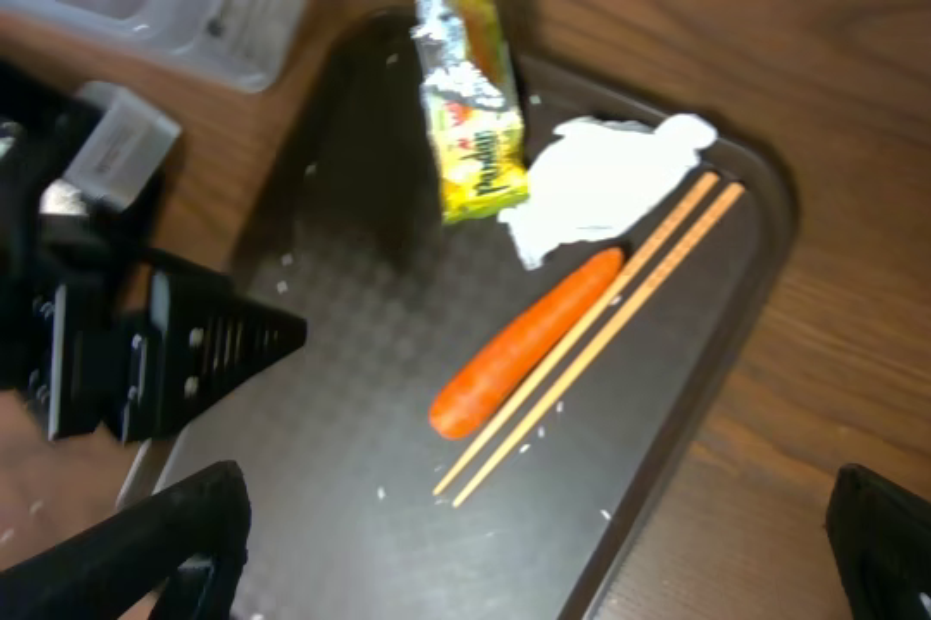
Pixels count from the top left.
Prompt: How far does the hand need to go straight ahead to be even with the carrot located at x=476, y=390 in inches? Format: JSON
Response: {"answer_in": 7.4}

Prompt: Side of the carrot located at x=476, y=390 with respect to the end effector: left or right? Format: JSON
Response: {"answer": "left"}

